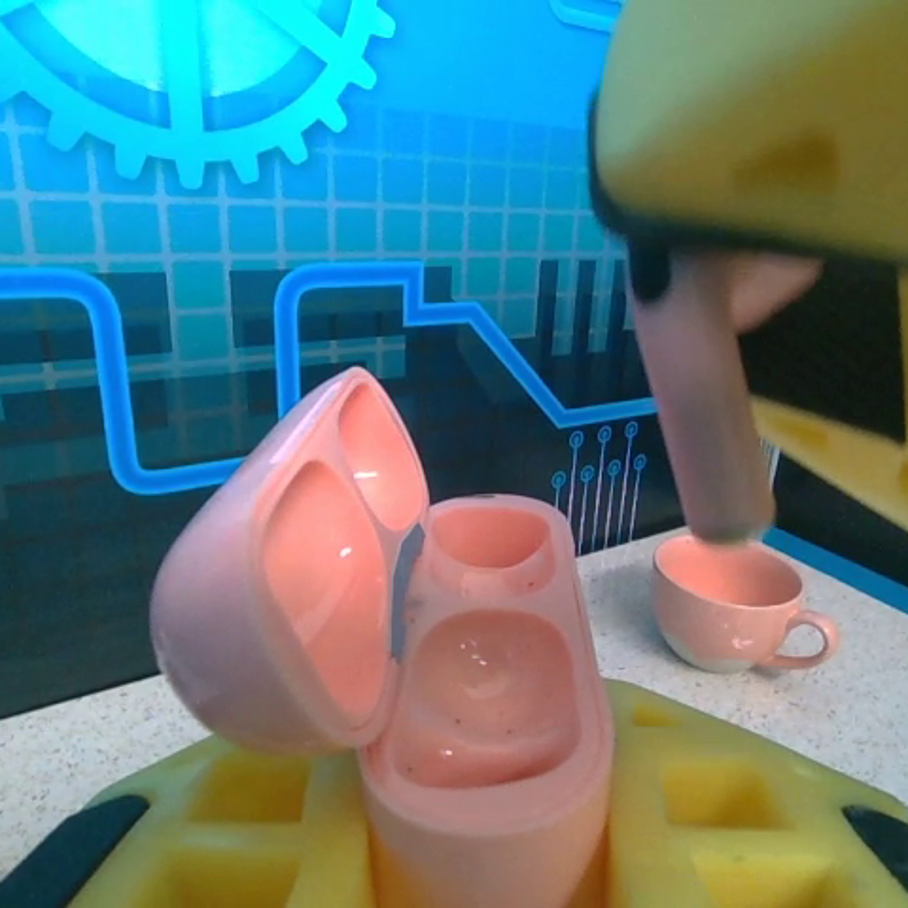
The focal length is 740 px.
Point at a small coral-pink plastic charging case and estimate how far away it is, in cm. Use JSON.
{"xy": [333, 613], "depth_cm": 6.2}
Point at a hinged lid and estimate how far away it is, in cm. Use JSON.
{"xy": [279, 625], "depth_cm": 4.9}
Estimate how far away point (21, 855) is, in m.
0.395
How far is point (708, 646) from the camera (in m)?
0.562
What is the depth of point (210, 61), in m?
0.449
